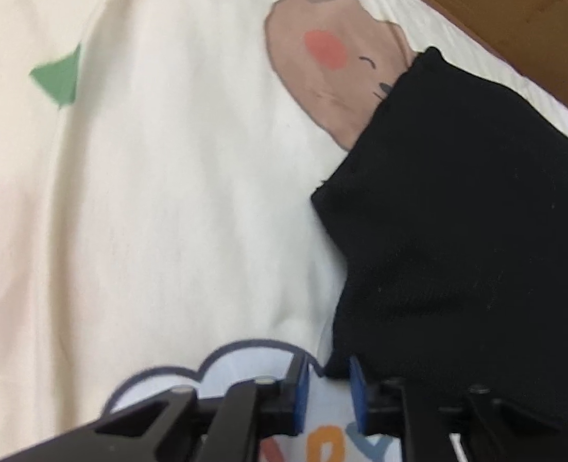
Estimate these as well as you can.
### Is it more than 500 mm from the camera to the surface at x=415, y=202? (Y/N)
N

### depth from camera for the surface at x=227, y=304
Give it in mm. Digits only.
167

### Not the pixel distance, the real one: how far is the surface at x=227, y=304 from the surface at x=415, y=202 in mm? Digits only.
120

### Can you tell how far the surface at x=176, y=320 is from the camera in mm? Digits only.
155

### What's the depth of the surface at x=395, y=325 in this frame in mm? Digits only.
173

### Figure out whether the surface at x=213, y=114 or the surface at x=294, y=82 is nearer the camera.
surface at x=213, y=114

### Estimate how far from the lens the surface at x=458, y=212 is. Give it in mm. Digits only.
218

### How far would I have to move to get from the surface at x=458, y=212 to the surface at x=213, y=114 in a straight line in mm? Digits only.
158

